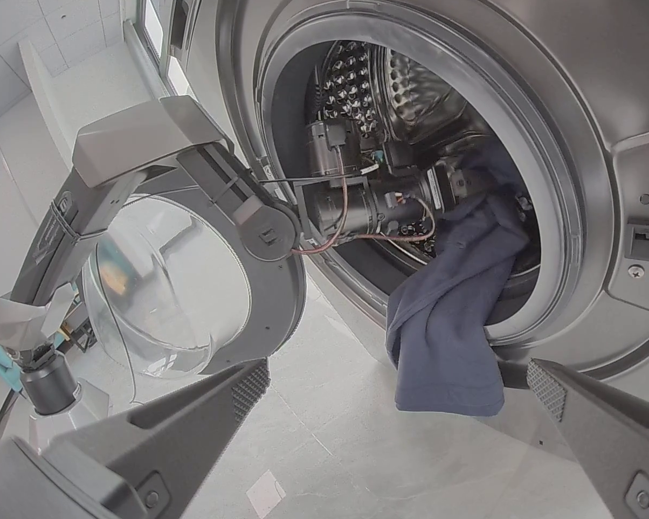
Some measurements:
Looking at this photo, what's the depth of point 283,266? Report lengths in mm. 407 mm
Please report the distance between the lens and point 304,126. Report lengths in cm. 30.1 cm
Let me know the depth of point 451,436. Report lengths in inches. 17.7 in
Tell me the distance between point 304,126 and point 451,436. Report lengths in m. 0.571 m
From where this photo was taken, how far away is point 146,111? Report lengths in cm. 21.8 cm
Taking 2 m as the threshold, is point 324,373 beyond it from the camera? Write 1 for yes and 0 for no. 0
